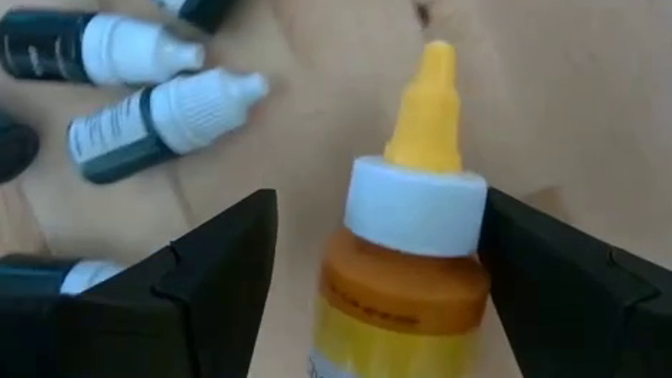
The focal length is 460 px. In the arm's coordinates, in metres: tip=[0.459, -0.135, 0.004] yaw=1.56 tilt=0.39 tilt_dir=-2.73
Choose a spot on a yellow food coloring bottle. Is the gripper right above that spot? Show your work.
Yellow food coloring bottle: at (407, 244)
Going straight down, the gripper lands at: (378, 211)
Gap right in the picture: about 0.008 m
Gap up in the picture: about -0.002 m
Picture right, in the arm's axes = (cos(yaw), sin(yaw)) = (cos(1.56), sin(1.56)) = (0.011, 1.000)
Picture up, in the arm's axes = (-sin(yaw), cos(yaw)) = (-1.000, 0.011)
Move = gap right * picture right + gap up * picture up = 0.008 * (0.011, 1.000) + (-0.002) * (-1.000, 0.011) = (0.002, 0.008) m
Goal = tip + move = (0.459, -0.135) + (0.002, 0.008) = (0.461, -0.127) m
Distance to move = sqrt(0.002^2 + 0.008^2) = 0.008 m
Lined up (within 0.02 m)? 0.008 < 0.02, so yes
